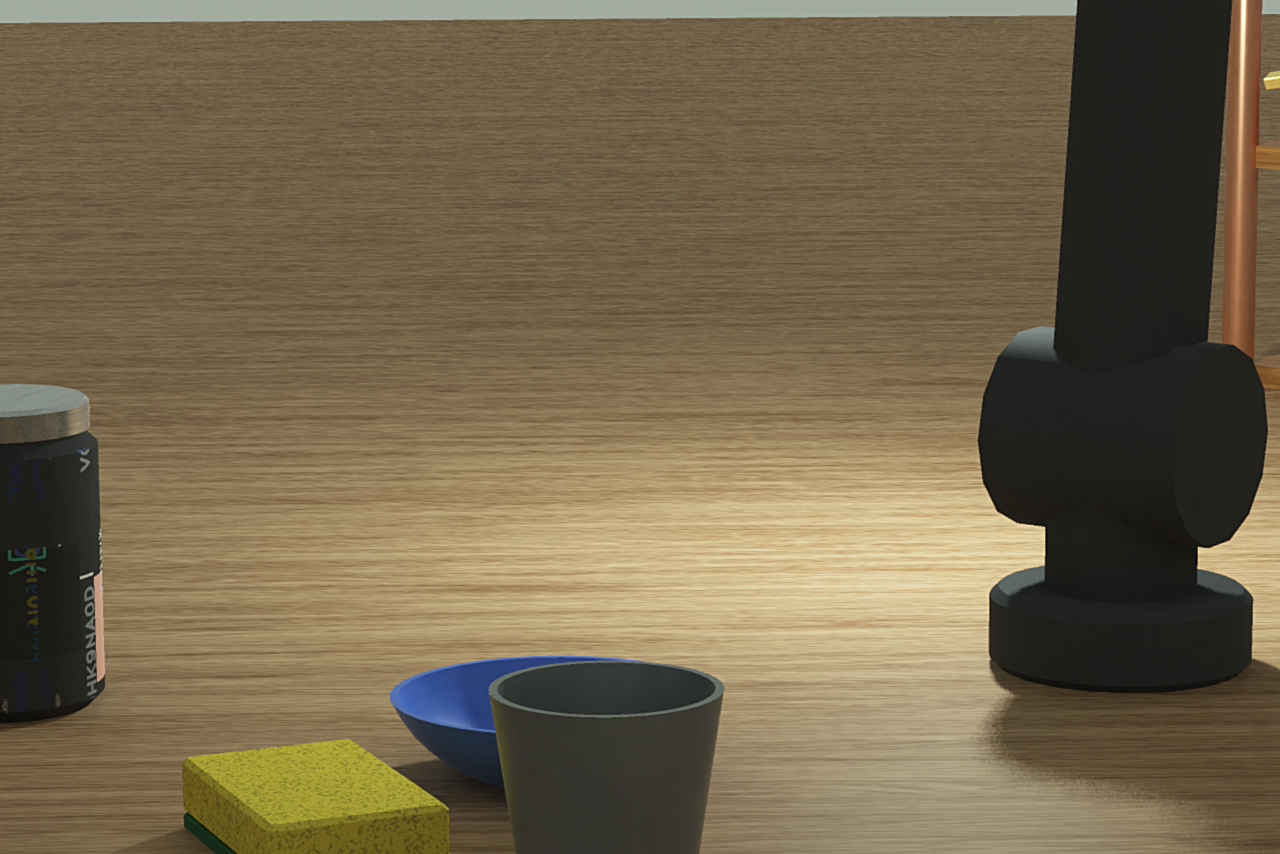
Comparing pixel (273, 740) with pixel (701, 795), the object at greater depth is pixel (273, 740).
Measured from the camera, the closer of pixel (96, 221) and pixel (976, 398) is pixel (976, 398).
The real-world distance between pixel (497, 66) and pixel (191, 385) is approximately 8.3 feet.
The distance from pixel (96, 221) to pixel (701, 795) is 6.9 feet.
